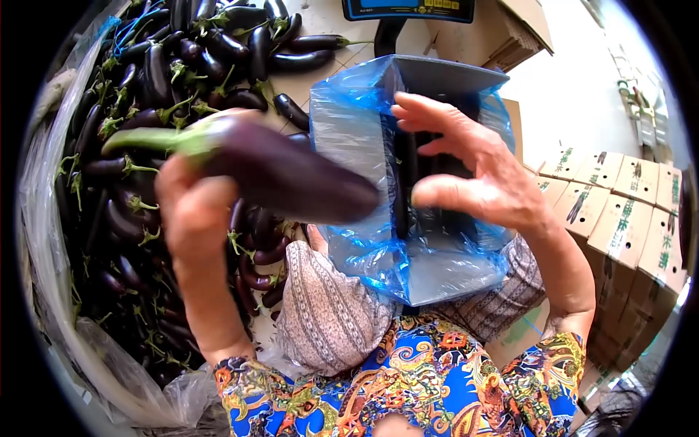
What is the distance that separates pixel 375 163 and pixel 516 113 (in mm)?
295

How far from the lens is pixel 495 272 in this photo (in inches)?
11.28

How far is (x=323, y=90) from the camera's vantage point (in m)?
0.265

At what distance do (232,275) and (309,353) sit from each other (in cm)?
56.3

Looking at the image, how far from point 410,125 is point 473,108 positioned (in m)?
0.215

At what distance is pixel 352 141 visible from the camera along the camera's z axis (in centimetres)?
29.2

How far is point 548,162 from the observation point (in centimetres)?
65.6

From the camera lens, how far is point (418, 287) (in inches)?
11.85

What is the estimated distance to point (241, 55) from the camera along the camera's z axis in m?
0.378

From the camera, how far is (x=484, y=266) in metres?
0.313

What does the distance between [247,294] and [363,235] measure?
53.4 cm

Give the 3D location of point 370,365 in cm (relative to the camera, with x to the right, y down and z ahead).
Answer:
(2.0, 20.5, 26.8)

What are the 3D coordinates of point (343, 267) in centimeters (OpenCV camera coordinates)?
(-1.9, 7.2, 33.7)

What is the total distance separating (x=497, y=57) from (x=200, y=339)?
2.273ft

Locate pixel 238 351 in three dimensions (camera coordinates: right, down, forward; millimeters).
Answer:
(-177, 196, 258)

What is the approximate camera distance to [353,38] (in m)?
0.706

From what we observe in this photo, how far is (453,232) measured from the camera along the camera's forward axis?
44.5cm
